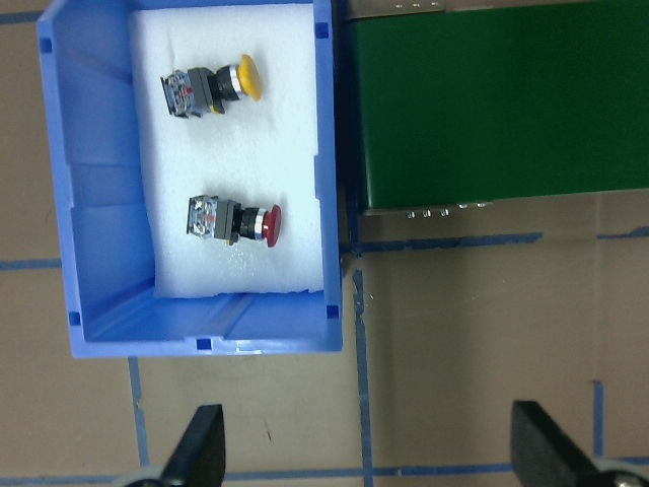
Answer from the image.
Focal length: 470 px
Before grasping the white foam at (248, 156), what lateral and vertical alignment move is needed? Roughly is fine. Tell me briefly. Correction is 83 millimeters to the left and 109 millimeters up.
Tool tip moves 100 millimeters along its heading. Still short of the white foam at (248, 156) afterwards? yes
